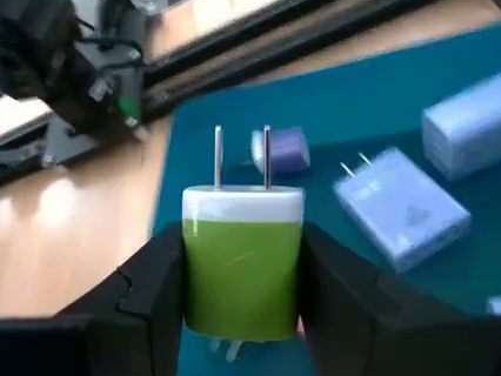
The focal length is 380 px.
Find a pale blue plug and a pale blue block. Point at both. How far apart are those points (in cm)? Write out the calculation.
Pale blue plug: at (405, 214), depth ≈ 20.5 cm
Pale blue block: at (489, 118), depth ≈ 19.5 cm
Gap in the image plane ≈ 6.4 cm
Depth gap = 20.5 − 19.5 = 1.0 cm
Total distance = √(gap in the image plane² + depth gap²) = √(6.4² + 1.0²) = 6.5 cm
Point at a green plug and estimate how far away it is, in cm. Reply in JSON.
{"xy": [241, 273], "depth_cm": 8.6}
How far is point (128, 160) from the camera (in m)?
0.38
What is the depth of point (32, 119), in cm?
48.6
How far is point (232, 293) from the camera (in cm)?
8.6
